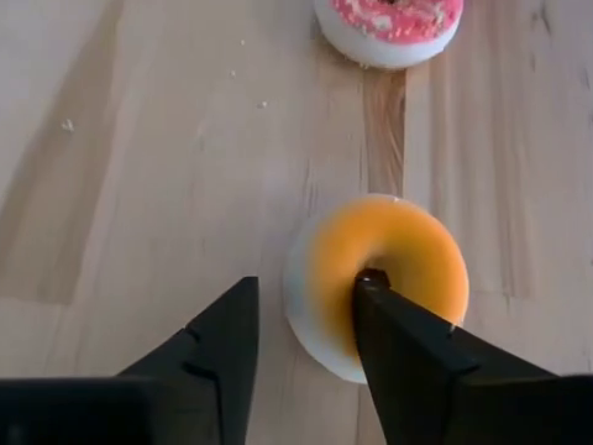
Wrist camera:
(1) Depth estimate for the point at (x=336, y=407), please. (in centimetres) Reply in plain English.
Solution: In this image, the depth of the point at (x=336, y=407) is roughly 10.1 cm.
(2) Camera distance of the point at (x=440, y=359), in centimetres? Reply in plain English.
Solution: The point at (x=440, y=359) is at a depth of 6.3 cm.
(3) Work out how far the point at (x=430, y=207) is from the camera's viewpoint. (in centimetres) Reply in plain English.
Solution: From the viewpoint of this photo, the point at (x=430, y=207) is 12.0 cm away.
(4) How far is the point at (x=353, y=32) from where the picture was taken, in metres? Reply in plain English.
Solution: The point at (x=353, y=32) has a depth from the camera of 0.122 m.
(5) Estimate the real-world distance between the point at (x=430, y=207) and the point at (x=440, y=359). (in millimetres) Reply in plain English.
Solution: The distance of the point at (x=430, y=207) from the point at (x=440, y=359) is about 65 mm.
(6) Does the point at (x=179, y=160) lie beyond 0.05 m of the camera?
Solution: Yes
